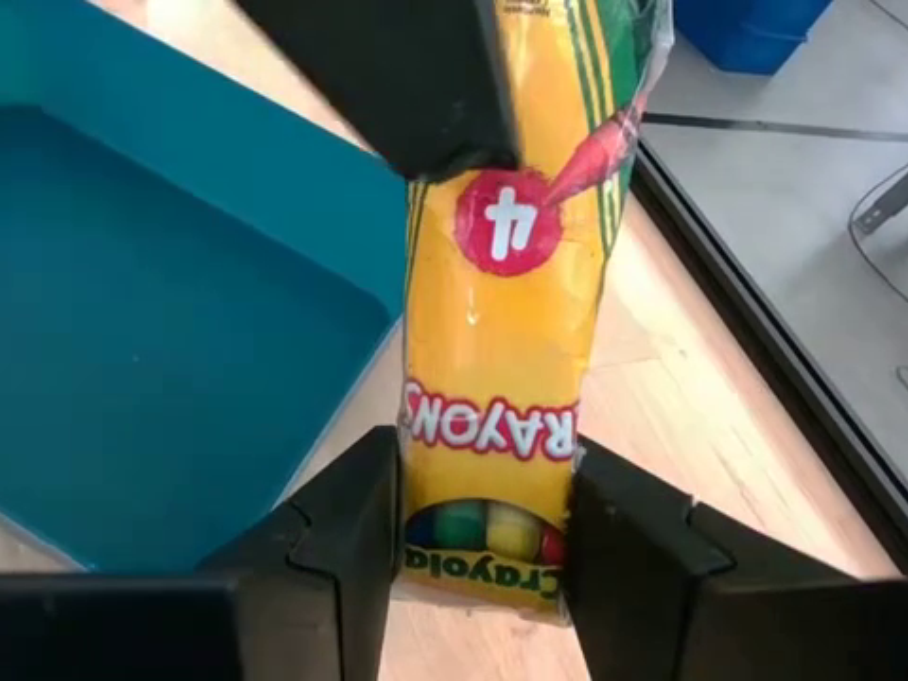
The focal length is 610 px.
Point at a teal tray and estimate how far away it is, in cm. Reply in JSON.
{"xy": [104, 246], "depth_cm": 27.4}
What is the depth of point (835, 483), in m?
0.311
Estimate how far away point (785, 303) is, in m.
1.854
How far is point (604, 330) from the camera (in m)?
0.332
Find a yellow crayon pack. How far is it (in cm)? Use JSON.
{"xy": [511, 227], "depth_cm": 8.2}
